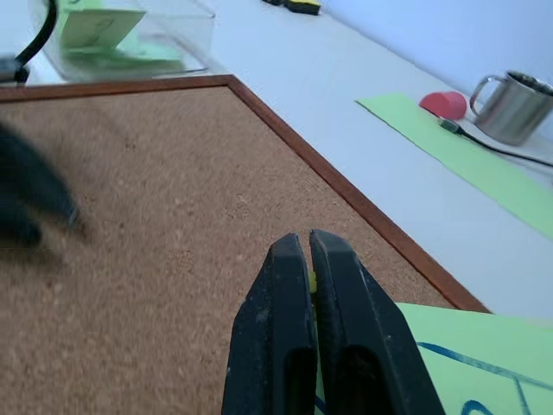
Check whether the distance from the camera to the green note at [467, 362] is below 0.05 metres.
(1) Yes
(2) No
2
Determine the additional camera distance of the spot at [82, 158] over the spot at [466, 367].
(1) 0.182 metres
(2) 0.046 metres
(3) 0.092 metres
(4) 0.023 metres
3
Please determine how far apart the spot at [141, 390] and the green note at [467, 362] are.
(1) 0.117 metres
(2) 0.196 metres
1
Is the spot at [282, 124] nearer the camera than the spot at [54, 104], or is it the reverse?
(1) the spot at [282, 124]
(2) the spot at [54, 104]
2
